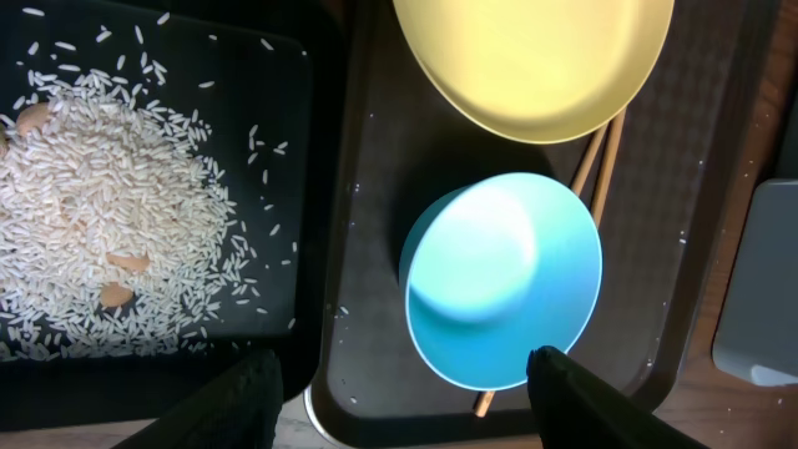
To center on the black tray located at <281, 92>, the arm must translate left.
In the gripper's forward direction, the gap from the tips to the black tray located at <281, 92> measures 14 centimetres.
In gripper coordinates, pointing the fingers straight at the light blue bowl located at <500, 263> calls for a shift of 6 centimetres right and 7 centimetres down.
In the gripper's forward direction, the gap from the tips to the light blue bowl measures 15 centimetres.
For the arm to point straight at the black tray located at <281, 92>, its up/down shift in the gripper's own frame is 4 centimetres up.
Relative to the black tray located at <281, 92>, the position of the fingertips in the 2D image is lower.
